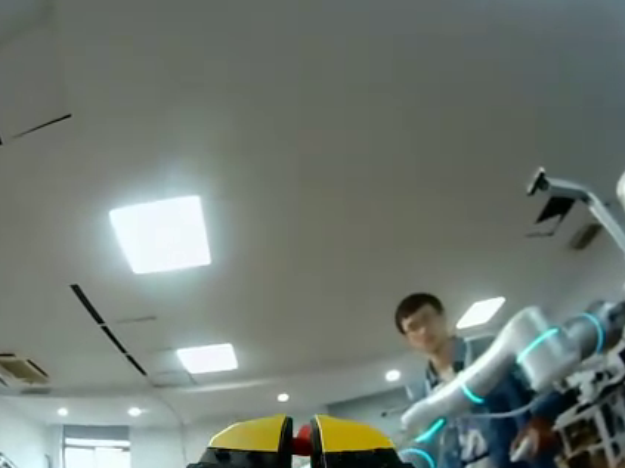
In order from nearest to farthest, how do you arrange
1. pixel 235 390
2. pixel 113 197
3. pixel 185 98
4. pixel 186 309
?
1. pixel 185 98
2. pixel 113 197
3. pixel 186 309
4. pixel 235 390

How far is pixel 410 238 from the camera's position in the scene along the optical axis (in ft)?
8.18

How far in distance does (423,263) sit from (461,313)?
1.70 m

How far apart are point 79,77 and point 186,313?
2.04 meters

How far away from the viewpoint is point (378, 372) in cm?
461.3

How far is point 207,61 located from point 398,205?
61.93 inches

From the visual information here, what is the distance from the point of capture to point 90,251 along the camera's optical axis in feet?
5.75

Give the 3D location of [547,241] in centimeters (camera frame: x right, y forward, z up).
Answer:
(295.1, 314.2, 3.6)

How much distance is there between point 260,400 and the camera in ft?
13.66

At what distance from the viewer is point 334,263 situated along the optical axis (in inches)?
97.88

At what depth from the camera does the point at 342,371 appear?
4.10 metres

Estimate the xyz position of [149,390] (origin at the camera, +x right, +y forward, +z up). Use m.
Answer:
(-2.115, 3.268, -1.948)

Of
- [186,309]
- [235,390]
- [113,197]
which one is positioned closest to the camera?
[113,197]

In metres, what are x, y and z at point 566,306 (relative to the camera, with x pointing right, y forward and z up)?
(5.061, 4.576, -1.183)

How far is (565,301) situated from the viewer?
16.056 ft

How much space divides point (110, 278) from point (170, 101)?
1409 millimetres

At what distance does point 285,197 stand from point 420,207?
1022 mm

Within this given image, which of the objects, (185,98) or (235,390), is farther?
(235,390)

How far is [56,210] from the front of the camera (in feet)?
4.81

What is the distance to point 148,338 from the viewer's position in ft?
8.41

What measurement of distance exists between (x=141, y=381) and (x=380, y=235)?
3265 millimetres
